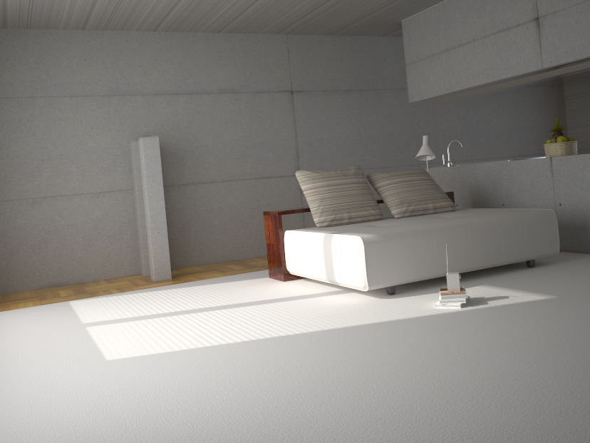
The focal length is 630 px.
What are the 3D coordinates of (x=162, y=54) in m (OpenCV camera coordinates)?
(-1.76, -2.21, 8.30)

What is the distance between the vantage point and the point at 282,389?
10.3 feet

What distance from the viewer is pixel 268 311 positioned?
5.07 m

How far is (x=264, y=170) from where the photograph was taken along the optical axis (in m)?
8.92

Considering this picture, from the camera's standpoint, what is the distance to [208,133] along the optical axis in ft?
28.1

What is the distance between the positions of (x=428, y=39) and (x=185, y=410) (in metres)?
6.63

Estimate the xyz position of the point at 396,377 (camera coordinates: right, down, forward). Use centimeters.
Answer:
(50, 76, 315)

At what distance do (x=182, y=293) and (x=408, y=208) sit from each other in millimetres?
2461

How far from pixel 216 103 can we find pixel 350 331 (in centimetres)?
523

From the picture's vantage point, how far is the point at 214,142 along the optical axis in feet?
28.3

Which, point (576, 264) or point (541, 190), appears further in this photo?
point (541, 190)

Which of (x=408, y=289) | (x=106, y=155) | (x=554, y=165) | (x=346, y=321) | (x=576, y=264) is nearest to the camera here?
(x=346, y=321)

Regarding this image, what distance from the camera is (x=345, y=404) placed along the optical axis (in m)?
2.86

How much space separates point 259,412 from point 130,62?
633 centimetres

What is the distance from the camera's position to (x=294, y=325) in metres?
4.48

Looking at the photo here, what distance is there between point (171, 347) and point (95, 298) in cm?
268

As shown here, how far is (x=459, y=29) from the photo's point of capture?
25.2 ft

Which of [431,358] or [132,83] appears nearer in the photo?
[431,358]

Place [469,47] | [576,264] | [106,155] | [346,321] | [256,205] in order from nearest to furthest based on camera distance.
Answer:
1. [346,321]
2. [576,264]
3. [469,47]
4. [106,155]
5. [256,205]

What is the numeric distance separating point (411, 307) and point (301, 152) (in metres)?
4.82

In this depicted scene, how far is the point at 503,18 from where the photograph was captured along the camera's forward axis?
6979 mm

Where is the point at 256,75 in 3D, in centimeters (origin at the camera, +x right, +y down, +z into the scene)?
(-55, -207, 884)

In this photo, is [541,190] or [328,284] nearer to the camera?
[328,284]
